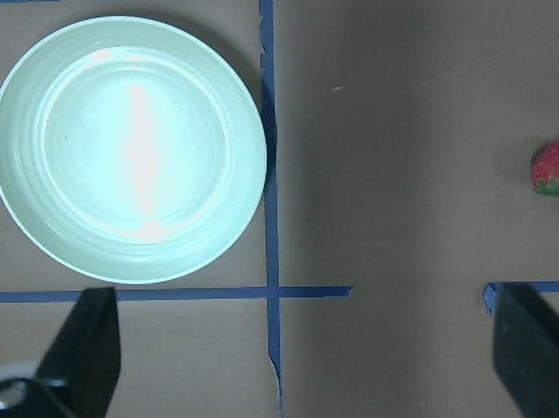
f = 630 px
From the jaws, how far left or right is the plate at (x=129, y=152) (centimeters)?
11.6 centimeters left
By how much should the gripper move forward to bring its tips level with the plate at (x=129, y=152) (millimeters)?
306 millimeters
